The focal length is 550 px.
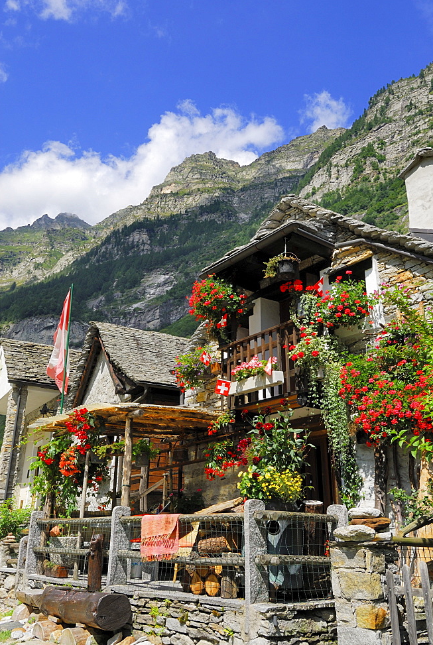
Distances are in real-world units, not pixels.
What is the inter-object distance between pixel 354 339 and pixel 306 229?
2.41 meters

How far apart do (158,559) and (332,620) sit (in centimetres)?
259

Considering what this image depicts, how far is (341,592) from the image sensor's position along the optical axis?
6.58 m

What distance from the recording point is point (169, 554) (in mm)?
8038

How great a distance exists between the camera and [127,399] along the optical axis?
1541 cm

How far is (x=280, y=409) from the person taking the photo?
1114 cm

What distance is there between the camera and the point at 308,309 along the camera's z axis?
10.8m

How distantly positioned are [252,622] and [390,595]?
1.63m

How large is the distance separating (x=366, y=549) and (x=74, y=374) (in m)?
13.0

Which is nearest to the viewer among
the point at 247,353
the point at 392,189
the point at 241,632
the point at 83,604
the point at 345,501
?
the point at 241,632

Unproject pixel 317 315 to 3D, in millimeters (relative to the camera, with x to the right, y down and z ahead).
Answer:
(1966, -128, 10586)

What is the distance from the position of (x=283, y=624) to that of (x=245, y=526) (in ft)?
3.79

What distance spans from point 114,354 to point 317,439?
22.5ft

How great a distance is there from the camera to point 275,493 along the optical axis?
8561 millimetres

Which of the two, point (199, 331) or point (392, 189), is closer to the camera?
point (199, 331)

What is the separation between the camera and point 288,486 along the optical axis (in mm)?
8437

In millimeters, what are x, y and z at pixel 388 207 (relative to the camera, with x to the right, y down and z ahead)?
(14937, -9976, 47542)

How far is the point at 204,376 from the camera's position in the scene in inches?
515

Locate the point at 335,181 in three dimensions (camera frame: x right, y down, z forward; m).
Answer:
(15.66, -18.54, 72.09)

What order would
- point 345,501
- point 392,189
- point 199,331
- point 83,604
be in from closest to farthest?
point 83,604 → point 345,501 → point 199,331 → point 392,189

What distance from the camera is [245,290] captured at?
515 inches

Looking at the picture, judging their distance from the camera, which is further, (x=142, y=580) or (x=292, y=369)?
(x=292, y=369)

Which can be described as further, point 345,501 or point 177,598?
point 345,501
